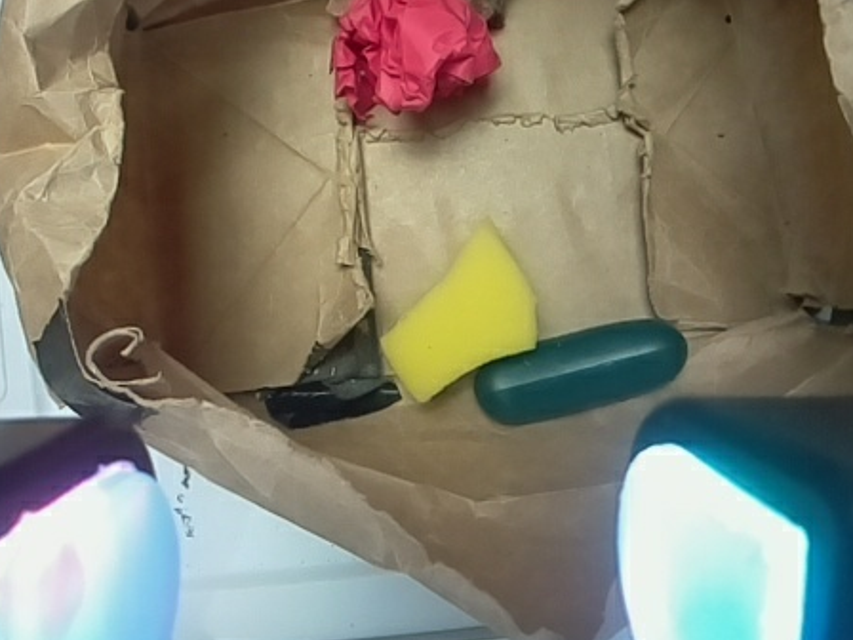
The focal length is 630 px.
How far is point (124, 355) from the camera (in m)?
0.123
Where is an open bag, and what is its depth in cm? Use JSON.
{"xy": [58, 149], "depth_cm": 15.9}
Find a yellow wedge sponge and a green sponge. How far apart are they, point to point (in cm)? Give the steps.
Yellow wedge sponge: at (459, 320), depth ≈ 21.1 cm
Green sponge: at (581, 368), depth ≈ 21.3 cm
Gap in the image plane ≈ 4.5 cm
Depth gap = 21.3 − 21.1 = 0.2 cm
Distance = √(gap in the image plane² + depth gap²) = √(4.5² + 0.2²) = 4.5 cm
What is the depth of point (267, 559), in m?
0.239
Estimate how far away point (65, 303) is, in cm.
12.7
